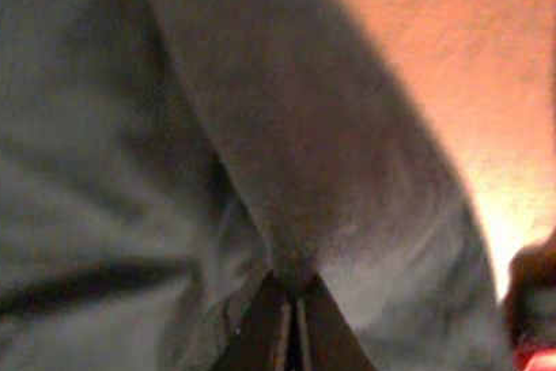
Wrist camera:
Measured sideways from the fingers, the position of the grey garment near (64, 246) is 0.101 m to the left.
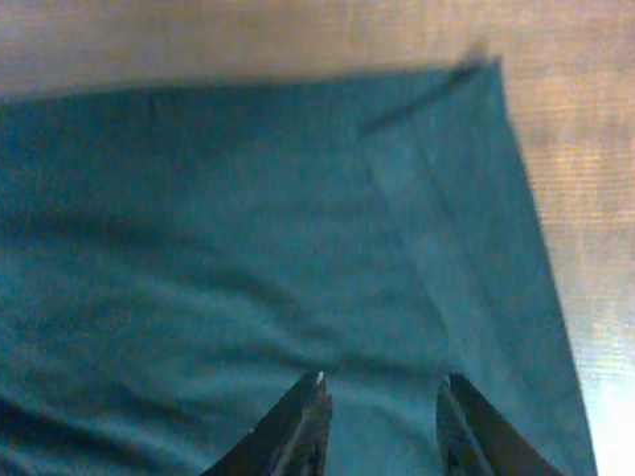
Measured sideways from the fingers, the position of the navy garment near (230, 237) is 0.080 m to the left.
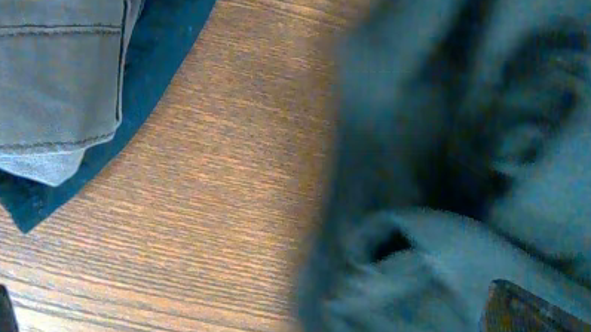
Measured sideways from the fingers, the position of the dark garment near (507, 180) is 0.110 m to the right.
